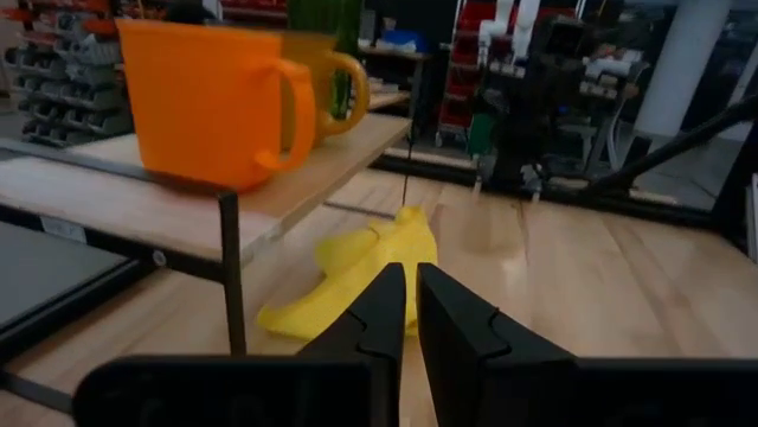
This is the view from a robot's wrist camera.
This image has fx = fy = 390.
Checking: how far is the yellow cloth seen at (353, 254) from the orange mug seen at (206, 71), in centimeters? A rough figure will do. 25 centimeters
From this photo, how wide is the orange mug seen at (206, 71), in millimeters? 107 millimeters
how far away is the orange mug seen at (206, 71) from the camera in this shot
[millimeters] 191 millimeters
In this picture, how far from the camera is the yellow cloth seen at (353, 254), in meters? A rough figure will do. 0.41 meters
